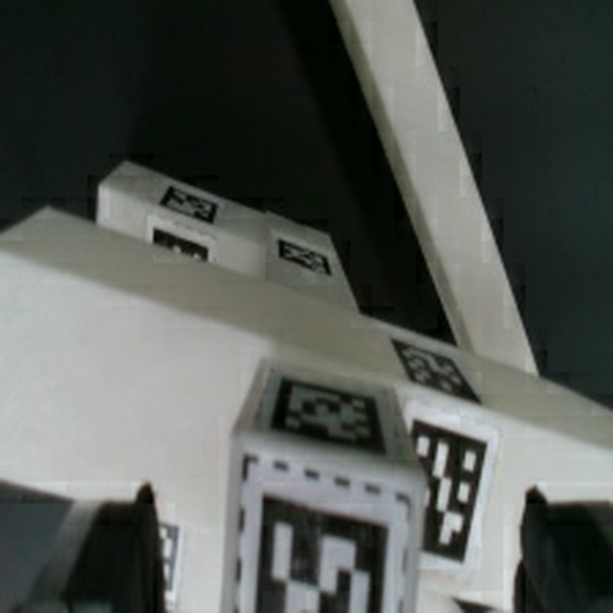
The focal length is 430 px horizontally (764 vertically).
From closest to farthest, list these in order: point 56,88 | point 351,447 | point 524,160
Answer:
point 351,447 < point 56,88 < point 524,160

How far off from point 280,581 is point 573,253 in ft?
0.657

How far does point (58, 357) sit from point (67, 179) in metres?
0.108

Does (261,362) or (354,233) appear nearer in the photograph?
(261,362)

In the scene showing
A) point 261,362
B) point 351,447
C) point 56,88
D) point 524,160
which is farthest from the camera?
point 524,160

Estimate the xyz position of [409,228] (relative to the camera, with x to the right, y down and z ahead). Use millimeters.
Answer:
(46, -19, 202)

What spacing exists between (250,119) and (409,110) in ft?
0.223

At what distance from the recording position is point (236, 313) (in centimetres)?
10.4

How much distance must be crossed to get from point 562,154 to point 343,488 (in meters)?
0.188

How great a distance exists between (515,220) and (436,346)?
0.101m

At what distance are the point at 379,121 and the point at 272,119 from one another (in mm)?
46

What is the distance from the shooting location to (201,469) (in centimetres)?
10.2

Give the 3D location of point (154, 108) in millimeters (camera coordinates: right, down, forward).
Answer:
(-66, -46, 183)

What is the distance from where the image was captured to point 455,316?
0.189 m

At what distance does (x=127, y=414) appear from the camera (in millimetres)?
98

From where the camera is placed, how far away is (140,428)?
9.9 cm

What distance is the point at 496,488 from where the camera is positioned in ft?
0.370

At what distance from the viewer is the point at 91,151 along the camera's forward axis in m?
0.183

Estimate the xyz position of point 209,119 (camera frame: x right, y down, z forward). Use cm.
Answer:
(-4.4, -4.4, 18.6)

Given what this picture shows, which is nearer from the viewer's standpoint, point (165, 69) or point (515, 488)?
point (515, 488)

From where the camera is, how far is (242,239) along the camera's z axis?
0.163 metres

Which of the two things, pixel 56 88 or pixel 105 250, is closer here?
pixel 105 250

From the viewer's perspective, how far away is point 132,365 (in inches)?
3.79
